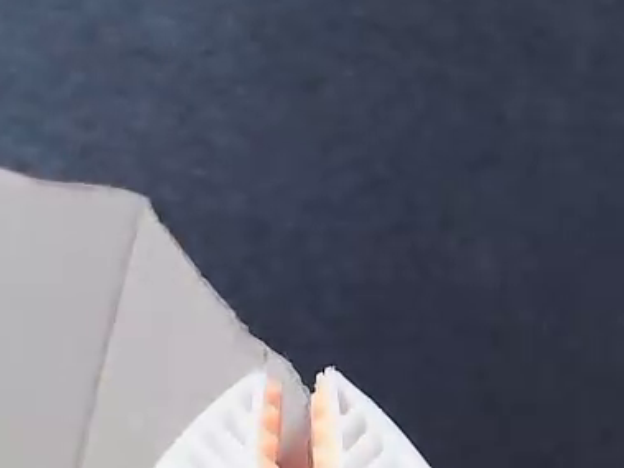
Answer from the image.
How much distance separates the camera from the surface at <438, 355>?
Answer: about 0.298 m
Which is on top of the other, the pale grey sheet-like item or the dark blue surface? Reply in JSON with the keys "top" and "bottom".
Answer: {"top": "pale grey sheet-like item", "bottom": "dark blue surface"}
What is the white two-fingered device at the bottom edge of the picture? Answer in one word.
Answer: Gripper
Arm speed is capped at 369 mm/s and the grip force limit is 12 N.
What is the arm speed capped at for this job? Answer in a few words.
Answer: 369 mm/s
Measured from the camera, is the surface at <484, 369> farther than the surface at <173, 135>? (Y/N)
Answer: N
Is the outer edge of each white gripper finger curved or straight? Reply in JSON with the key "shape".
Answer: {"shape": "curved"}
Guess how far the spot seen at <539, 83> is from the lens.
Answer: about 0.353 m
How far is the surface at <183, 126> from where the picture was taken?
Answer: about 0.359 m
